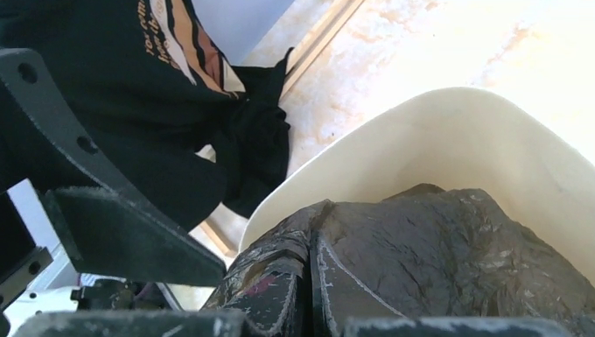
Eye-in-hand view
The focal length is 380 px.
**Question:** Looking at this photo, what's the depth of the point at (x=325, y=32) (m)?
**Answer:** 0.661

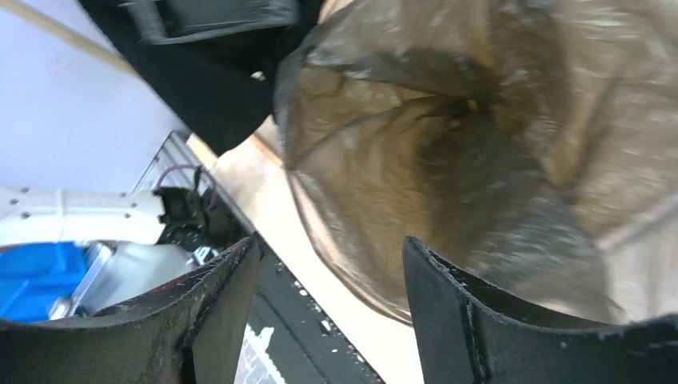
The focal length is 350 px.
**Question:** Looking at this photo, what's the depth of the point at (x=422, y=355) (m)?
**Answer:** 0.115

